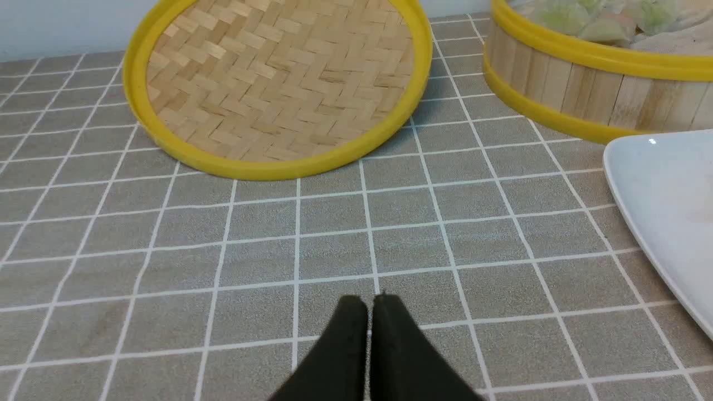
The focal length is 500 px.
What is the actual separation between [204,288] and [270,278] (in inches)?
1.53

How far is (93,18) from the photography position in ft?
1.76

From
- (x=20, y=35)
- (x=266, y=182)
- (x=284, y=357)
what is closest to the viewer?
(x=284, y=357)

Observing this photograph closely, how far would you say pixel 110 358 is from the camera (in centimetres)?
26.4

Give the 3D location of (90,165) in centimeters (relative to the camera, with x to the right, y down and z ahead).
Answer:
(-21.0, -3.3, 39.5)

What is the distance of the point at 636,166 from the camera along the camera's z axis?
34.6 cm

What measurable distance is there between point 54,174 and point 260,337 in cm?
23.6

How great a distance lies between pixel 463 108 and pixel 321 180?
0.15m

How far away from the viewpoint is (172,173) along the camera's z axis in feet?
1.26

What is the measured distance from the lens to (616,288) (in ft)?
0.94

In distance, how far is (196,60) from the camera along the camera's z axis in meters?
0.43

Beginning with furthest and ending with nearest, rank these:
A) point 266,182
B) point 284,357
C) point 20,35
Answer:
point 20,35 → point 266,182 → point 284,357

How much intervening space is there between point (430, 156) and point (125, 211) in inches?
8.88

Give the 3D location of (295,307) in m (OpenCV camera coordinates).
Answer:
(-0.036, 0.057, 0.285)

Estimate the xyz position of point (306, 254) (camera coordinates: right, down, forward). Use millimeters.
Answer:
(-33, 30, 316)

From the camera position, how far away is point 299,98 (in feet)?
1.34

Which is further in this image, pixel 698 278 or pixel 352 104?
pixel 352 104

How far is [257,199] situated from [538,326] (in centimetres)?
20.3

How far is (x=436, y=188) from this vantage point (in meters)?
0.36

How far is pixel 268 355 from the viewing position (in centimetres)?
26.2

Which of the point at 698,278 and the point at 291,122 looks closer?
the point at 698,278

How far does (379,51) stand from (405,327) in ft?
1.20
